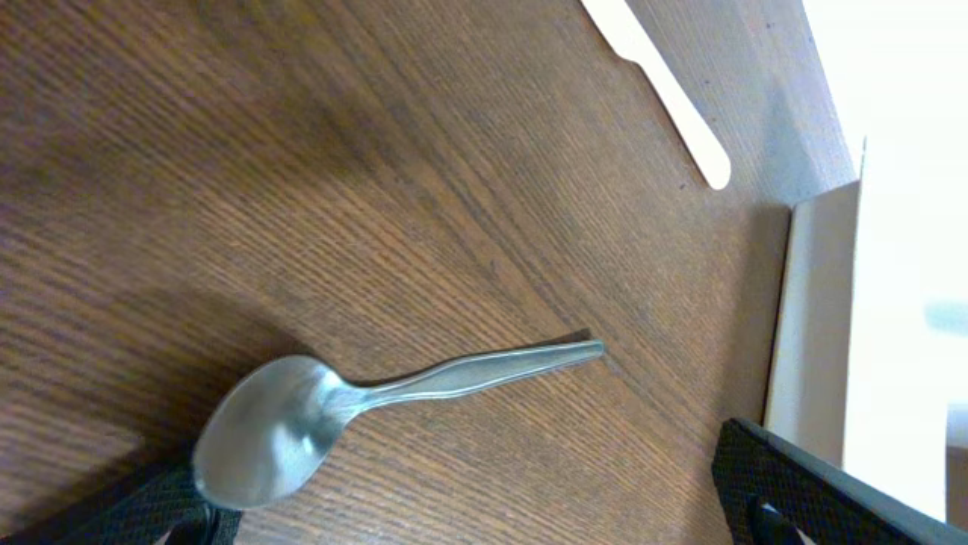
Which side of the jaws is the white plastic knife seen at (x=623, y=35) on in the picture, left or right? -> right
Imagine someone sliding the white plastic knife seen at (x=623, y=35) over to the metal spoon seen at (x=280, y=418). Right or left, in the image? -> left
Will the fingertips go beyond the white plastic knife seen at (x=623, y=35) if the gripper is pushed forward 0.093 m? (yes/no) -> no
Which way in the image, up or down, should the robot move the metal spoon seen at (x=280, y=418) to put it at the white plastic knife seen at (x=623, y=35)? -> up
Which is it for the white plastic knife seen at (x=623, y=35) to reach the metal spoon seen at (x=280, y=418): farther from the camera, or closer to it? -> closer
